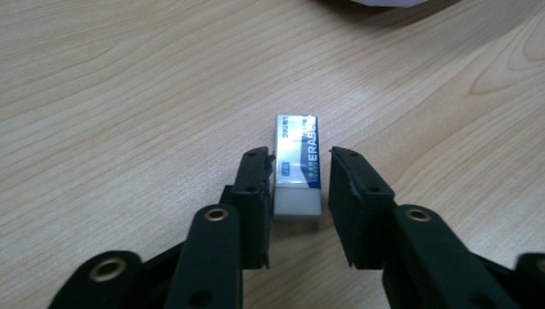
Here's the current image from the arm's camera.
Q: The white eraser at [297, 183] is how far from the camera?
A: 9.1cm
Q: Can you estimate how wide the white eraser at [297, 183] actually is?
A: 1.5cm
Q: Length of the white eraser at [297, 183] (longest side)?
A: 3.7cm
